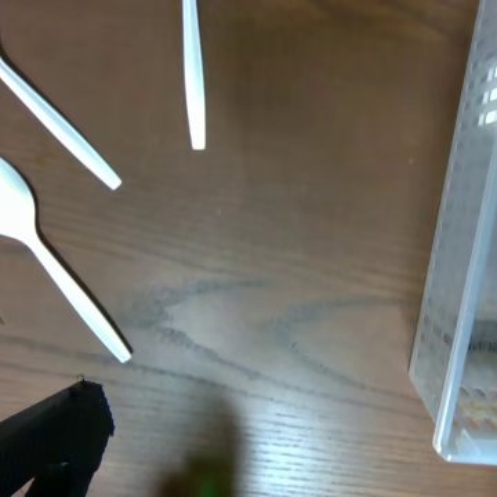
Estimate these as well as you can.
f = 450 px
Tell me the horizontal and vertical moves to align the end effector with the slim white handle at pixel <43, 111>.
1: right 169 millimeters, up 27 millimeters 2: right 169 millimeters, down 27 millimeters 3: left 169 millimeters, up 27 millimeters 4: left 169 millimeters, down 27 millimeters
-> 3
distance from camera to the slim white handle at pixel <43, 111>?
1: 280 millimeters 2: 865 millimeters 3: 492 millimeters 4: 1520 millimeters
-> 1
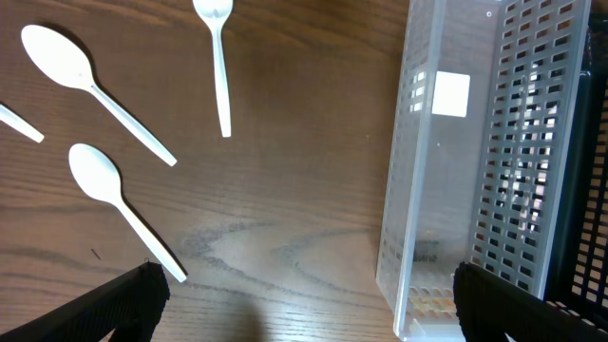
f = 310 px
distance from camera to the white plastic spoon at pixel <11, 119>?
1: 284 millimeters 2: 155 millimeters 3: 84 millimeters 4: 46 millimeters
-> 1
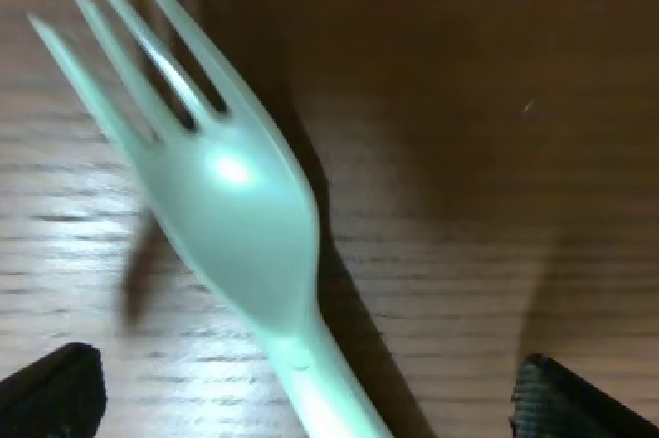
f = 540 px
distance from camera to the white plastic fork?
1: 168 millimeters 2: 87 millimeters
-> 2
